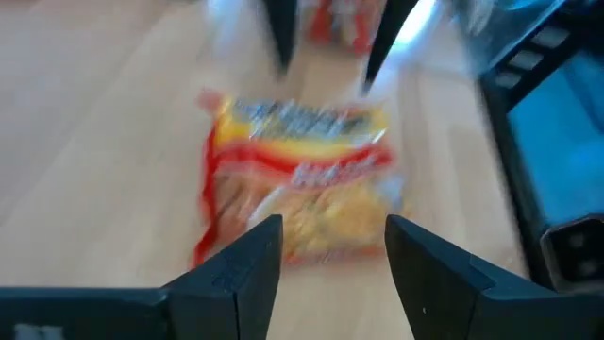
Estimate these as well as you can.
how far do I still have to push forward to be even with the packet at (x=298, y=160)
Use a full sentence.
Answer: The packet at (x=298, y=160) lies ahead of the gripper tips, along the gripper axis, by 7.8 centimetres.
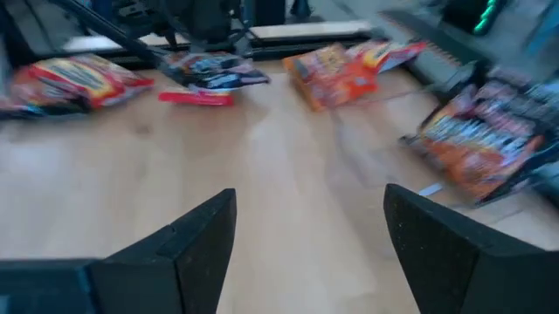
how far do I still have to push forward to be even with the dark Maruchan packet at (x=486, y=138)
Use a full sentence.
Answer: The dark Maruchan packet at (x=486, y=138) lies ahead of the gripper tips, along the gripper axis, by 21.0 centimetres.
